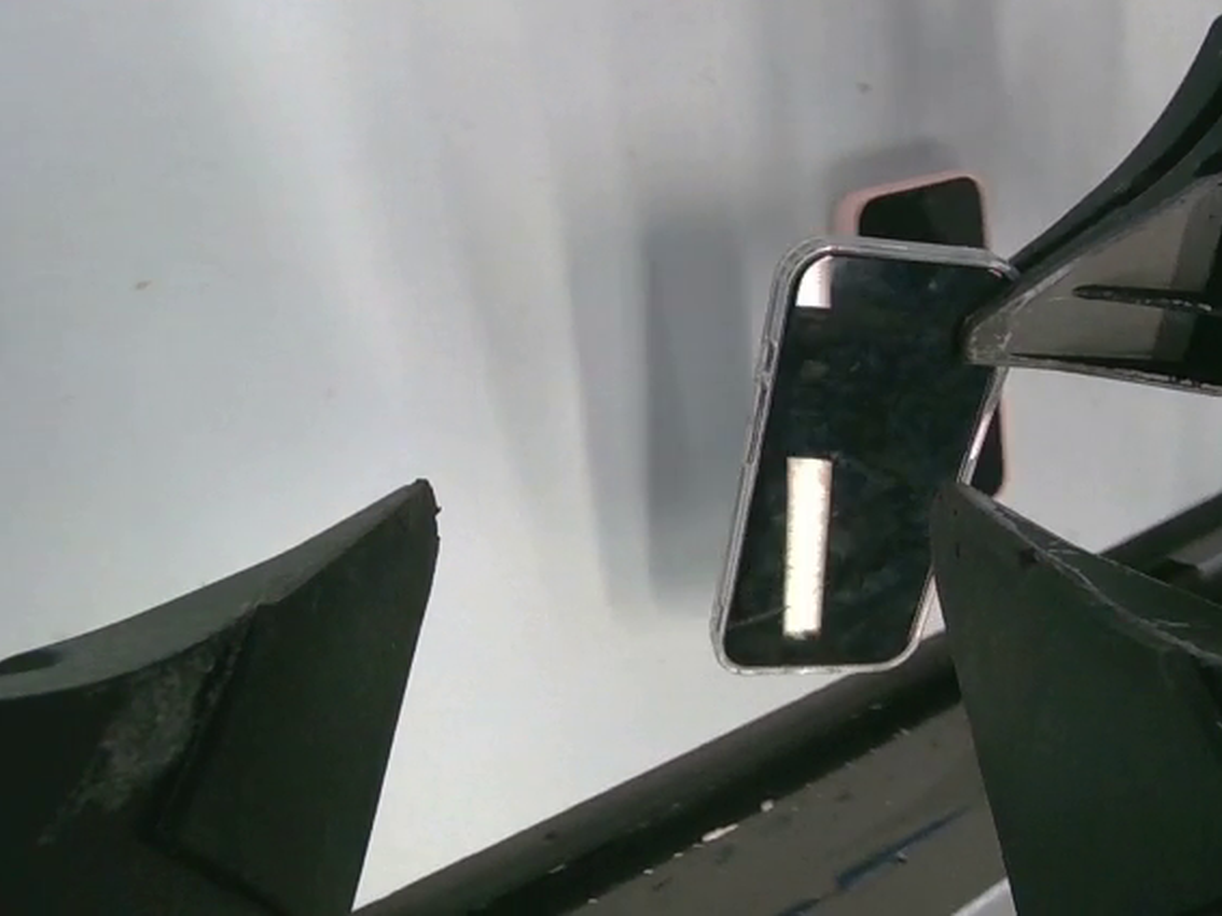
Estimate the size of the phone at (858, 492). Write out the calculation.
Physical span ≈ 13.8 cm
Edge pixels: (827, 669), (902, 245)
Span in pixels = √((902 − 827)² + (669 − 245)²) = 431 px
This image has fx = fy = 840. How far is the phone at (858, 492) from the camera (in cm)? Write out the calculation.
Depth = focal length × physical span ÷ span in pixels = 840 × 13.8 ÷ 431 = 26.9 cm
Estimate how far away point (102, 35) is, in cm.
21.4
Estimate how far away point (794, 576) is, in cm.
26.4
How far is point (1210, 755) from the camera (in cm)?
6.9
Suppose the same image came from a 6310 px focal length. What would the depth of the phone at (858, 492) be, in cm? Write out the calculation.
Depth = focal length × physical span ÷ span in pixels = 6310 × 13.8 ÷ 431 = 202.0 cm
